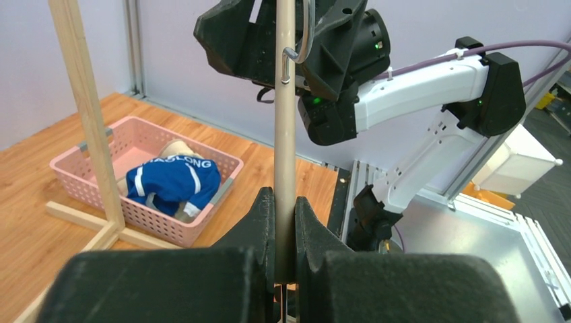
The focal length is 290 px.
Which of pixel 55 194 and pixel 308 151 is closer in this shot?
pixel 55 194

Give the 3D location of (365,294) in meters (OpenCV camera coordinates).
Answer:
(0.008, 0.014, 0.032)

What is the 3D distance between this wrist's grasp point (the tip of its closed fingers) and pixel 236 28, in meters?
0.152

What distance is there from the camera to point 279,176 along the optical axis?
131 millimetres

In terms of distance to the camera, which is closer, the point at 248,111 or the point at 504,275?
the point at 504,275

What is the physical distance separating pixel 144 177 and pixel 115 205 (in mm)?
69

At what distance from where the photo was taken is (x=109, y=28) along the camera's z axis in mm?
755

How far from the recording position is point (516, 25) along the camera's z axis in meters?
0.597

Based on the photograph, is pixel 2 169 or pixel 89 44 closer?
pixel 2 169

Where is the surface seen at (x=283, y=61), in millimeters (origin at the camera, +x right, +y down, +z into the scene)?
(-3, -50, 140)

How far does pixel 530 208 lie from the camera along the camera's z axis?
2263mm

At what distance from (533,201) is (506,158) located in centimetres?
109.4

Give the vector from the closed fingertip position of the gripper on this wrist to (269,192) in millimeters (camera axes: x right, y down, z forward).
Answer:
(-9, -6, -16)

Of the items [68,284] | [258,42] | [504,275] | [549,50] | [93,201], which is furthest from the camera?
[504,275]

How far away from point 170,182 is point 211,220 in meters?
0.120

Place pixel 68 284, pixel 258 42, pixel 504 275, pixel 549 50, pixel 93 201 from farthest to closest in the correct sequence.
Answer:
pixel 504 275
pixel 549 50
pixel 93 201
pixel 258 42
pixel 68 284

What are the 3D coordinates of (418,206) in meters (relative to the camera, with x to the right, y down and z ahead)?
(0.350, 0.114, 0.793)

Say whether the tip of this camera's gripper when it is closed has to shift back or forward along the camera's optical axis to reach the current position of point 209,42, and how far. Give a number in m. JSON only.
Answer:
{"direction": "forward", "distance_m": 0.046}

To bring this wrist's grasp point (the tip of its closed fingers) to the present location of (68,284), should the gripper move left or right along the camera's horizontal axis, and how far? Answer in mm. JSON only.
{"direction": "left", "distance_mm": 25}

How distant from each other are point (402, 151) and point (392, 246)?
30.8cm

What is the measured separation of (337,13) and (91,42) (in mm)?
760

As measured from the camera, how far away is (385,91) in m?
0.361

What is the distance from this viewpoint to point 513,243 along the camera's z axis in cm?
76.8

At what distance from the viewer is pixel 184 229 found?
486 mm

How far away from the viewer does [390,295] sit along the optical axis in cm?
3.2

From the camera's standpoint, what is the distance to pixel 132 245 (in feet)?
1.672

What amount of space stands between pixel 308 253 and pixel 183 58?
2.934 ft
